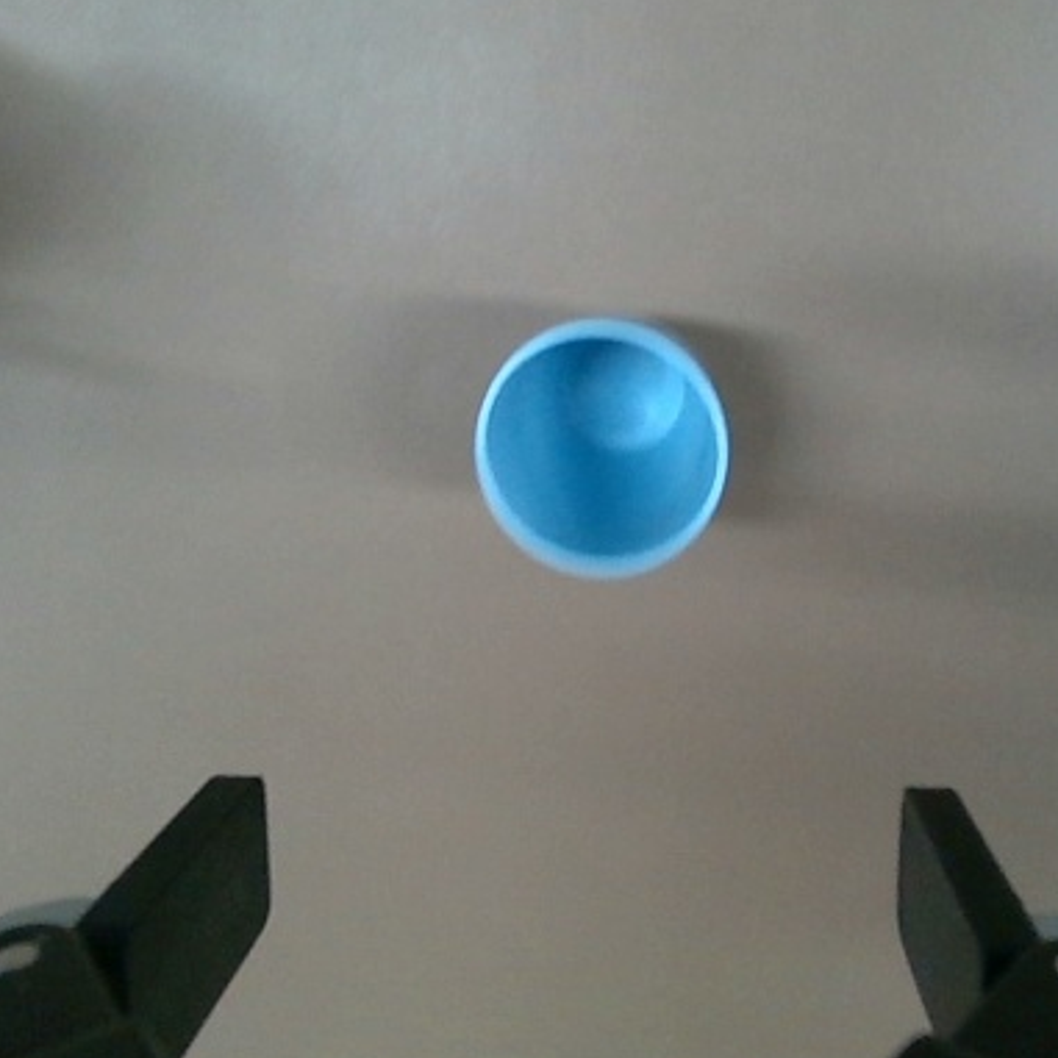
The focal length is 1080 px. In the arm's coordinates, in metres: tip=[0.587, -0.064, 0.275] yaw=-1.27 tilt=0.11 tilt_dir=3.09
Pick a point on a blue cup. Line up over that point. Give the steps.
Blue cup: pixel (603, 440)
Where the gripper would land: (650, 482)
Gap right in the picture ≈ -0.020 m
Gap up in the picture ≈ 0.009 m
Picture right, in the arm's axes = (cos(yaw), sin(yaw)) = (cos(-1.27), sin(-1.27)) = (0.296, -0.955)
Picture up, in the arm's axes = (-sin(yaw), cos(yaw)) = (0.955, 0.296)
Move = gap right × picture right + gap up × picture up = -0.020 × (0.296, -0.955) + 0.009 × (0.955, 0.296) = (0.003, 0.022) m
Goal = tip + move = (0.587, -0.064) + (0.003, 0.022) = (0.590, -0.042) m
Distance to move = √(0.003² + 0.022²) = 0.022 m
Lined up to begin with (within 0.02 m)? 0.022 ≥ 0.02, so no
